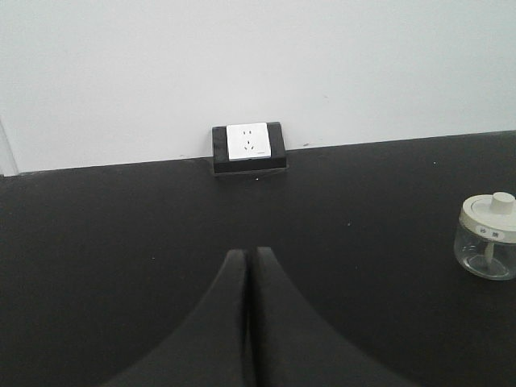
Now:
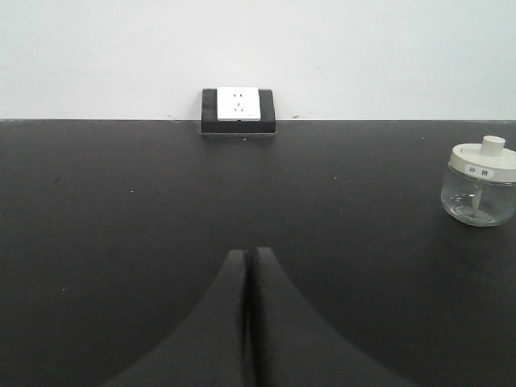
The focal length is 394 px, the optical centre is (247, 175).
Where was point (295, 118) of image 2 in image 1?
[305, 146]
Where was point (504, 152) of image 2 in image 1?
[514, 208]
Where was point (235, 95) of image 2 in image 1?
[244, 133]
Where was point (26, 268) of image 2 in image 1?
[65, 361]
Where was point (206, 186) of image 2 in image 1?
[224, 244]
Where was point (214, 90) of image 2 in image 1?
[224, 128]
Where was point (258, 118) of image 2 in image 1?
[268, 155]
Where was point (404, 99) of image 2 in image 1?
[413, 119]
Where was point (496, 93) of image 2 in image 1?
[507, 105]
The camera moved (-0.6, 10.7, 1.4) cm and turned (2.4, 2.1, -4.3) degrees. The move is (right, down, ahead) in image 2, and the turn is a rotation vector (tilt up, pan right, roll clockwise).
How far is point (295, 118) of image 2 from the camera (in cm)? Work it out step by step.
Match in image 1: (305, 146)
Lens distortion: small
With the camera's turn undone = (305, 146) rotated by (-2.4, -2.1, 4.3) degrees = (292, 166)
Parallax in y = 166 − 118 = 48 px
Pixels from centre = 166 − 175 = -9 px
Depth = (focal length × move down − pixels from centre × move ahead) / parallax = (394 × 10.7 − (-9) × 1.4) / 48 = (4215.8 − (-12.6)) / 48 = 4228.4 / 48 = 88.1 cm
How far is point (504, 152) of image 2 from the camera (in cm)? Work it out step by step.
Match in image 1: (514, 208)
Lens distortion: small
With the camera's turn undone = (514, 208) rotated by (-2.4, -2.1, 4.3) degrees = (491, 243)
Parallax in y = 243 − 152 = 91 px
Pixels from centre = 243 − 175 = 68 px
Depth = (focal length × move down − pixels from centre × move ahead) / parallax = (394 × 10.7 − 68 × 1.4) / 91 = (4215.8 − 95.2) / 91 = 4120.6 / 91 = 45.3 cm
